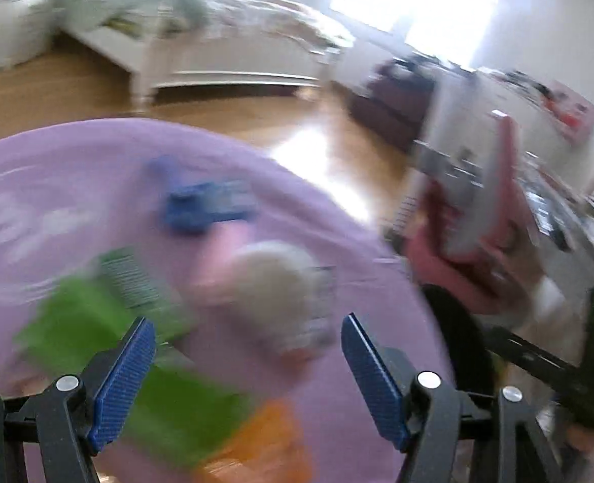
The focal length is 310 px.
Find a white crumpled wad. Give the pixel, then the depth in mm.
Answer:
(276, 292), 205 mm

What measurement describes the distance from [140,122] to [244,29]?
1.566 metres

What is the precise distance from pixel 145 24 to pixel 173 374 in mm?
1689

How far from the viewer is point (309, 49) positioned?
6.967ft

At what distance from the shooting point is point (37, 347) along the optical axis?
13.1 centimetres

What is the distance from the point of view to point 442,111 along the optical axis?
0.749 meters

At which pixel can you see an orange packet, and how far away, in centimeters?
(255, 465), 13.4 centimeters

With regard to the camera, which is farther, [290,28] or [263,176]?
[290,28]

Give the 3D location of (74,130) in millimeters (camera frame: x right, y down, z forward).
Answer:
(-251, -131, 277)

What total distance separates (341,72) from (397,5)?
1.159m

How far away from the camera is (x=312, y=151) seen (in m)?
1.893

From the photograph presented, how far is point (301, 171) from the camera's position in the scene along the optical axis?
164.6cm

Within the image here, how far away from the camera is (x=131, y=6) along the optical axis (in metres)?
1.218

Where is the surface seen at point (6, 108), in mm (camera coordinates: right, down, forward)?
(-1526, -738, 1018)

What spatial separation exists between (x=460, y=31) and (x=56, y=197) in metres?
3.776

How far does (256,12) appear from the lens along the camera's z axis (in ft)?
4.745

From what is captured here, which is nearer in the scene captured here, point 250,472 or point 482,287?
point 250,472

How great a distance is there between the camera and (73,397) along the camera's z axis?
0.056 meters

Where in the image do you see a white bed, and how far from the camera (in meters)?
[215, 43], 1.445 meters

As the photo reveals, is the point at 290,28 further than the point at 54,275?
Yes
